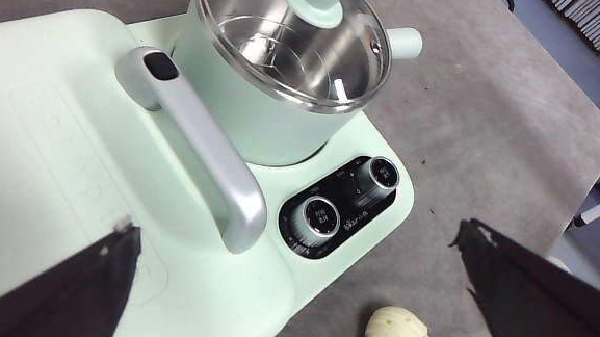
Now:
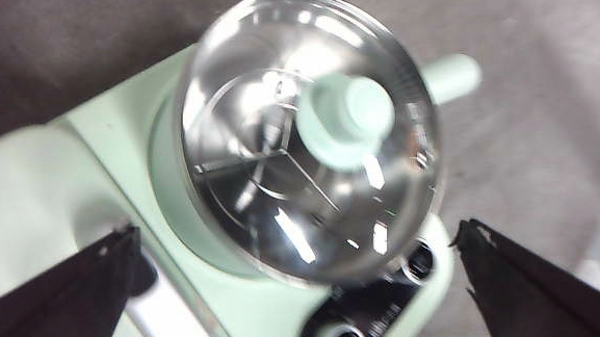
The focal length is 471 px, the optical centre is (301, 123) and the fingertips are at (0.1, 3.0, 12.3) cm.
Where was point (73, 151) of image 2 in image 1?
[120, 27]
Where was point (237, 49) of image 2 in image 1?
out of view
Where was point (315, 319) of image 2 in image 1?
[294, 200]
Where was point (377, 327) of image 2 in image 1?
[350, 223]
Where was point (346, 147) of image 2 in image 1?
[320, 10]
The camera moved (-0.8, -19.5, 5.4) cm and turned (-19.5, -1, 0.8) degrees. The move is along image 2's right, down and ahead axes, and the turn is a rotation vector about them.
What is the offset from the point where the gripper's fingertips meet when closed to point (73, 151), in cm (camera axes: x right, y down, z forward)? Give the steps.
Match in image 1: (120, 27)
Lens distortion: small
Without the rotation = (120, 27) rotated by (19.5, 1, -0.8) degrees = (102, -156)
Parallax in y = -156 − 151 = -307 px
Pixels from centre = -156 − 123 = -279 px
Depth = (focal length × move down − pixels from centre × move ahead) / parallax = (471 × (-19.5) − (-279) × 5.4) / (-307) = (-9184.5 − (-1506.6)) / (-307) = -7677.9 / (-307) = 25.0 cm
Right of the camera = (x − centre x) × depth / focal length = (73 − 301) × 25.0 / 471 = -12.1 cm
Down from the camera = (y − centre y) × depth / focal length = (151 − 123) × 25.0 / 471 = 1.5 cm
From the fingertips = (right, down, depth) − fingertips = (-12.1, 1.5, 25.0) − (0.1, 3.0, 12.3) = (-12.2, -1.5, 12.7) cm
Between the fingers? no
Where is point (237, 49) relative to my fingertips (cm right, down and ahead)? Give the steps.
Match in image 1: out of view, so can't triangulate
Depth ≈ 25.8 cm
Right of the camera = (x − centre x) × depth / focal length = (237 − 301) × 25.8 / 471 = -3.5 cm
Down from the camera = (y − centre y) × depth / focal length = (49 − 123) × 25.8 / 471 = -4.1 cm
From the fingertips = (right, down, depth) − fingertips = (-3.5, -4.1, 25.8) − (0.1, 3.0, 12.3) = (-3.6, -7.1, 13.5) cm
Between the fingers? no
